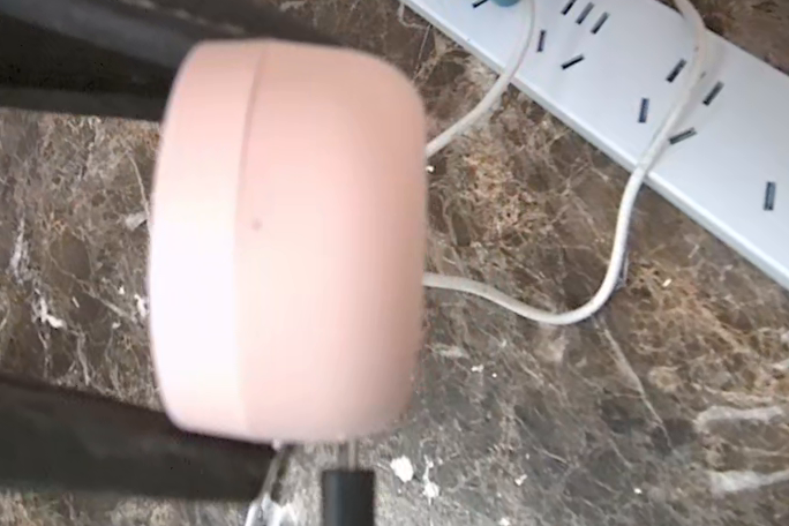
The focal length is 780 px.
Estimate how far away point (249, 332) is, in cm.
7.1
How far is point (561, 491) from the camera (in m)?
0.25
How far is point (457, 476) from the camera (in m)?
0.27
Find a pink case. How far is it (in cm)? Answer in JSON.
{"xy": [287, 177], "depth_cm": 7.1}
